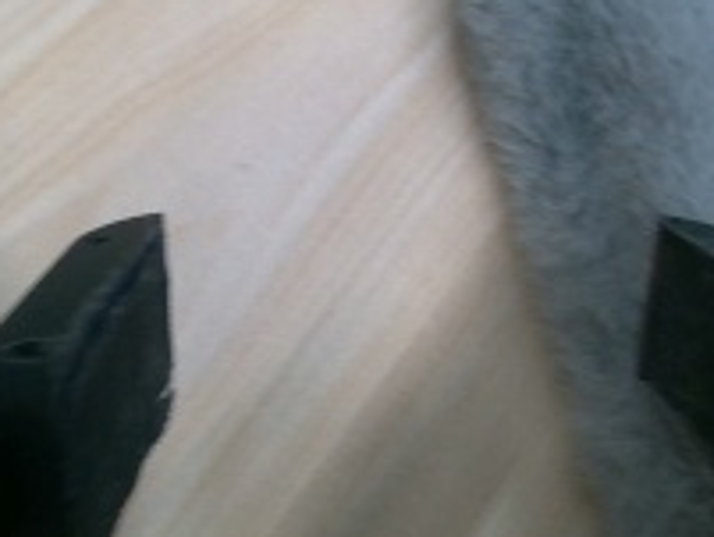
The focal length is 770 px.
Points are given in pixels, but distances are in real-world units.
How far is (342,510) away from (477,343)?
0.037 metres

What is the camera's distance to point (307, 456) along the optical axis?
5.19 inches

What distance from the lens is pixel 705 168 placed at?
11.5 centimetres

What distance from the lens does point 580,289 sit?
0.450 ft

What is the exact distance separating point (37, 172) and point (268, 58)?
5.2 centimetres

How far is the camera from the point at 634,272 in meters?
0.114

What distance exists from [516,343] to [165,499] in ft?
0.217

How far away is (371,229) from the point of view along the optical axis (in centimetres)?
14.7

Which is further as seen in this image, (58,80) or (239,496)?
(58,80)

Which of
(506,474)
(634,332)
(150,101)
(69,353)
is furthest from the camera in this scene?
(150,101)

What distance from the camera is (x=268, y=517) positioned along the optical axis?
128 millimetres

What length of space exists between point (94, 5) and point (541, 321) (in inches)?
4.49

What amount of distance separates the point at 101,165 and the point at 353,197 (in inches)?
1.95

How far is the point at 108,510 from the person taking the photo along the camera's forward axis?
80 millimetres

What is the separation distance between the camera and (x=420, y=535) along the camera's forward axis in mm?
129

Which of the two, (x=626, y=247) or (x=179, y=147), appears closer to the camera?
(x=626, y=247)

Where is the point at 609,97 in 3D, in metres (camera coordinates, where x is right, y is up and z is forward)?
(0.045, 0.031, 0.137)

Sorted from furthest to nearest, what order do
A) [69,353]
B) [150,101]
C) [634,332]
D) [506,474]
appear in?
[150,101], [506,474], [634,332], [69,353]

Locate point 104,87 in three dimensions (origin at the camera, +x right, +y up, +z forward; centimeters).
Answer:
(-5.2, 3.7, 15.5)

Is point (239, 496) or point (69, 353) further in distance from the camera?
point (239, 496)

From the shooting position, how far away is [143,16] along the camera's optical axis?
0.531 ft

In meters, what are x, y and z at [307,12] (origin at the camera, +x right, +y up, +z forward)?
(-0.011, 0.056, 0.165)

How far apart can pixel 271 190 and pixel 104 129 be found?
0.036 metres
